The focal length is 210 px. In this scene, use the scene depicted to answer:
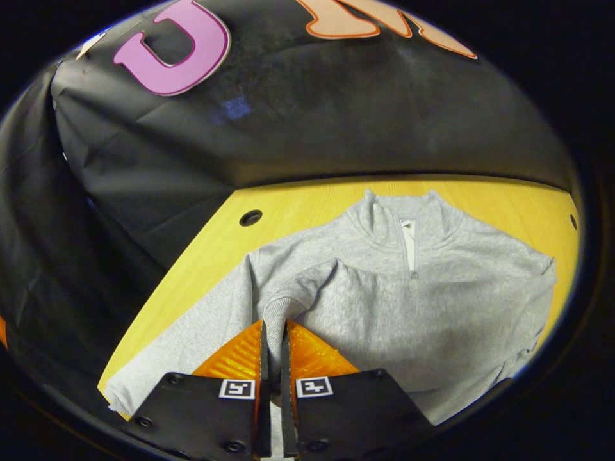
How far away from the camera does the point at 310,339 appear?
0.361 ft

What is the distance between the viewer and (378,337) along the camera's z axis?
0.17 meters

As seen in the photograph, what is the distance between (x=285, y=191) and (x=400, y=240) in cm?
28.8

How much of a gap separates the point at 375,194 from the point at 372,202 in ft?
0.16

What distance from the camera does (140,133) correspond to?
1.010 ft

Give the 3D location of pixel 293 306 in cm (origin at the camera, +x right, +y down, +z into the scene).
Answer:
(-1.0, 6.8, 15.1)

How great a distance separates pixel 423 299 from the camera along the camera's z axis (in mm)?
193

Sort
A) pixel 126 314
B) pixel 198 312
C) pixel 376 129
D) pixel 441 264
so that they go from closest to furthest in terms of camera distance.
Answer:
pixel 441 264 < pixel 198 312 < pixel 376 129 < pixel 126 314

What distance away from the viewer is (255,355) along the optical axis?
8.6 cm

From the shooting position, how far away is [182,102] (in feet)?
0.92

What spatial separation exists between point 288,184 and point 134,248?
589mm

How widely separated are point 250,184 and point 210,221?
146mm

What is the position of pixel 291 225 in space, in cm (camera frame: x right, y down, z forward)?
(-2.9, -1.1, 36.7)

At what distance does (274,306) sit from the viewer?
0.461 ft

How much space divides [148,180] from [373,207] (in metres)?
0.52

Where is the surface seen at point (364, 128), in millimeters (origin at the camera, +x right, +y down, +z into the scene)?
(109, -206, 318)

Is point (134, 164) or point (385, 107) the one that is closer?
point (385, 107)

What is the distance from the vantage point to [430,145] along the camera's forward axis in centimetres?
30.2

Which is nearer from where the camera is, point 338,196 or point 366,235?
point 366,235

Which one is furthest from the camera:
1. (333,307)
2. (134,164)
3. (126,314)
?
(126,314)

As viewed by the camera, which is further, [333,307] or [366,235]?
[366,235]

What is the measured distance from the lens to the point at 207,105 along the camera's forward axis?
0.972 feet

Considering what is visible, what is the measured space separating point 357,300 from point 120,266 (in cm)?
79.2
